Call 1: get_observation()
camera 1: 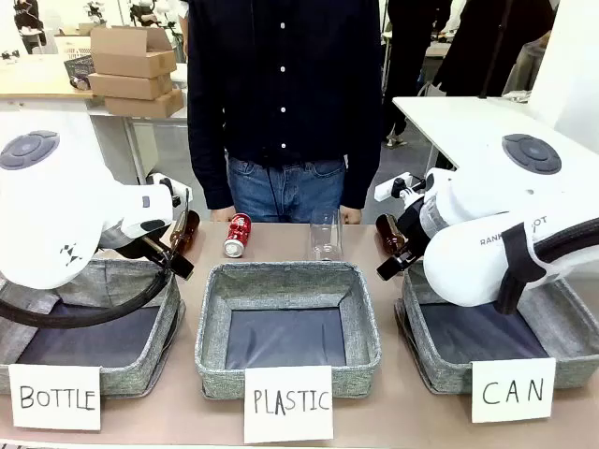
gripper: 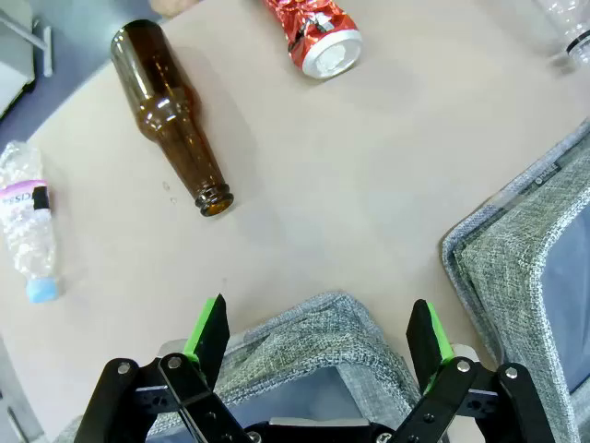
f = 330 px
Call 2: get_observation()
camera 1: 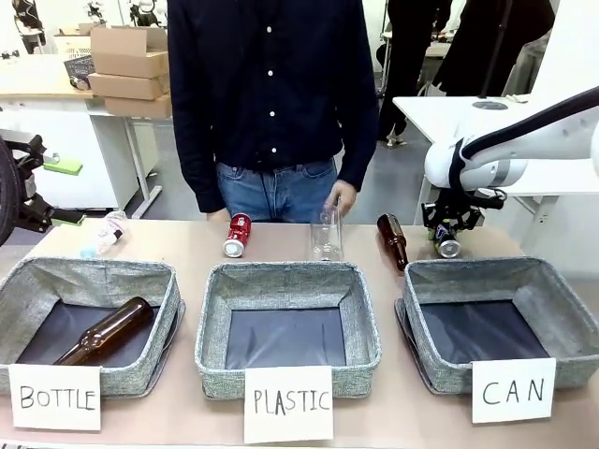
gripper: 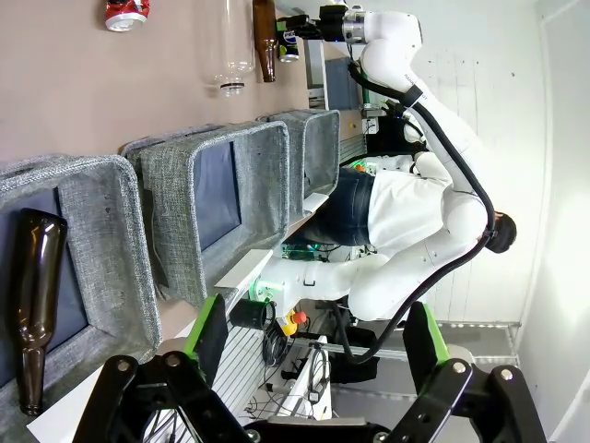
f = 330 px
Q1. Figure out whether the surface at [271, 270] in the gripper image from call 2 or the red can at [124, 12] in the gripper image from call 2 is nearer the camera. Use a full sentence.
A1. Of the two, the red can at [124, 12] in the gripper image from call 2 and the surface at [271, 270] in the gripper image from call 2, the one nearest the camera is the red can at [124, 12] in the gripper image from call 2.

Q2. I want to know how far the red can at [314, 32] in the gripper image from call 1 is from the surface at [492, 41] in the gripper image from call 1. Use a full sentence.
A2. A string stretched from the red can at [314, 32] in the gripper image from call 1 to the surface at [492, 41] in the gripper image from call 1 would measure 16.9 cm.

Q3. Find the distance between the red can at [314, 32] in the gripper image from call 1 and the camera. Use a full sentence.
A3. The depth at the red can at [314, 32] in the gripper image from call 1 is 20.9 cm.

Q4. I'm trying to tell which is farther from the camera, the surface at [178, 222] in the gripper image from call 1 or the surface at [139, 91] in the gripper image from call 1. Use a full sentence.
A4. Of the surface at [178, 222] in the gripper image from call 1 and the surface at [139, 91] in the gripper image from call 1, the one farther from the camera is the surface at [178, 222] in the gripper image from call 1.

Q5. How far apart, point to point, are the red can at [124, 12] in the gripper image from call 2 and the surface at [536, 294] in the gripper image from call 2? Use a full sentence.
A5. Measured point to point, the red can at [124, 12] in the gripper image from call 2 and the surface at [536, 294] in the gripper image from call 2 are 412.2 cm apart.

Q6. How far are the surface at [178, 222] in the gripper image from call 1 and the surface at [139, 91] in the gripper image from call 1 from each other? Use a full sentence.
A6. A straight line from the surface at [178, 222] in the gripper image from call 1 to the surface at [139, 91] in the gripper image from call 1 would be 10.9 cm long.

